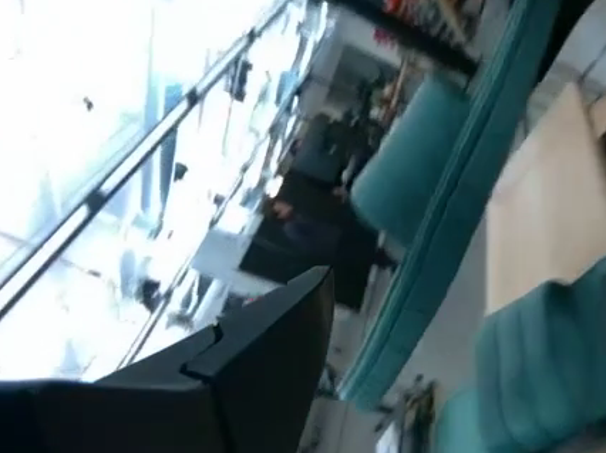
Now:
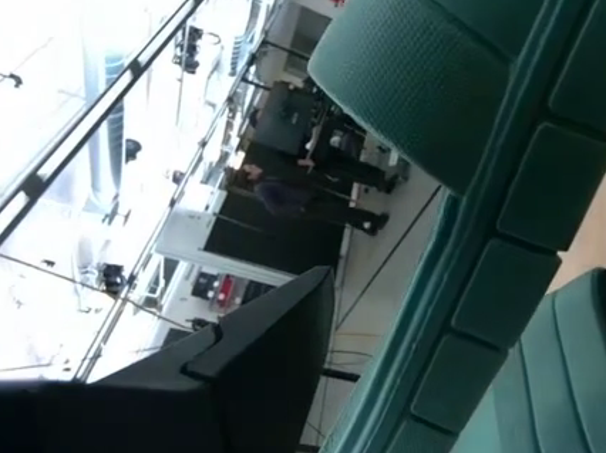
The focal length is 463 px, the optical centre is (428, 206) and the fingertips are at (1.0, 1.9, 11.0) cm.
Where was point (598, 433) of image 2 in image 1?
[538, 386]
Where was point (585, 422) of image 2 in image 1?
[531, 377]
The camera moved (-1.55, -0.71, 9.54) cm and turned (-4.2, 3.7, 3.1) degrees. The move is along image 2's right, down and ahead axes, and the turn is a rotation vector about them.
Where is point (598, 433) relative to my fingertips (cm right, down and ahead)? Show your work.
In image 1: (538, 386)
Lens distortion: small
With the camera's turn undone = (538, 386) rotated by (4.2, -3.7, -3.1) degrees = (513, 341)
Parallax in y = 341 − 433 = -92 px
Pixels from centre = 341 − 206 = 135 px
Depth = (focal length × move down − pixels from centre × move ahead) / parallax = (463 × (-0.71) − 135 × 9.54) / (-92) = (-328.73 − 1287.9) / (-92) = -1616.63 / (-92) = 17.6 cm
Right of the camera ≈ 6.5 cm
Down from the camera ≈ 8.8 cm
From the fingertips = (right, down, depth) − fingertips = (6.5, 8.8, 17.6) − (1.0, 1.9, 11.0) = (5.5, 6.9, 6.6) cm
Between the fingers? no
